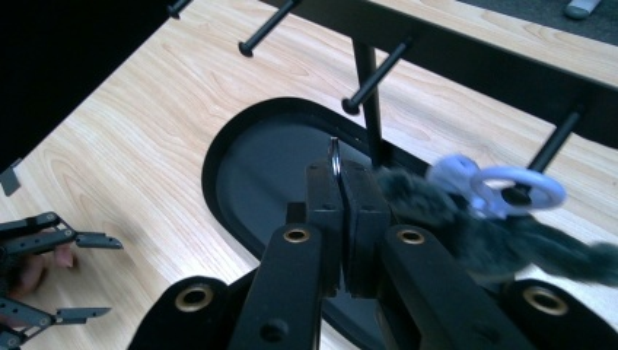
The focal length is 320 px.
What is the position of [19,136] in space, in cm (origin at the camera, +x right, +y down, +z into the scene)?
(-47.6, -6.3, 51.8)

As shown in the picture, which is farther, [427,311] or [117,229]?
[117,229]

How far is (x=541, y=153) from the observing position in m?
0.096

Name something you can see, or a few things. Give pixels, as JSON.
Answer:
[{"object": "thin metal key ring", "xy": [334, 153]}, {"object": "grey furry keychain", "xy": [467, 225]}, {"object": "pale purple clasp", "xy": [503, 190]}]

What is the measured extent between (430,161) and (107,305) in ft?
1.167

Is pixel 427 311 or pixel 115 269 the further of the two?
pixel 115 269

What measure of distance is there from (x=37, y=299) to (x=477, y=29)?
1.876ft

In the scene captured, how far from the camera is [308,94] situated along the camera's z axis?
14.53 inches

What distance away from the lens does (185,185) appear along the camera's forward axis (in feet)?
1.171

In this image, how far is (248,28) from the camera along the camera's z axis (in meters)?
0.440

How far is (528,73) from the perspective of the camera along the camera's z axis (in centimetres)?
10.6

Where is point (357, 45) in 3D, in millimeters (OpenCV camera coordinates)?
(26, -67, 165)

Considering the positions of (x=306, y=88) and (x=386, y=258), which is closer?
(x=386, y=258)

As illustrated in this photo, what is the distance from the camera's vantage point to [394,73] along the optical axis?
353 millimetres

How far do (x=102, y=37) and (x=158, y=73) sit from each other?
0.217m

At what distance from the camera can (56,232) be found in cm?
29.1

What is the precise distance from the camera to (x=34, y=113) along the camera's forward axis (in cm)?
52.8

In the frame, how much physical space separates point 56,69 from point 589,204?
74.1 centimetres
